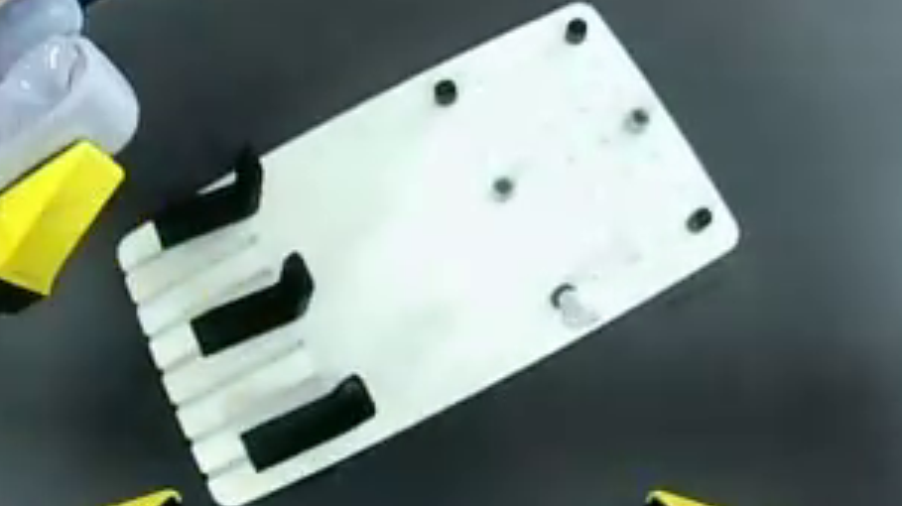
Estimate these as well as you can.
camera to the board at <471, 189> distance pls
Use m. 0.311 meters
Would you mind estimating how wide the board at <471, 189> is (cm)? 16.0 centimeters
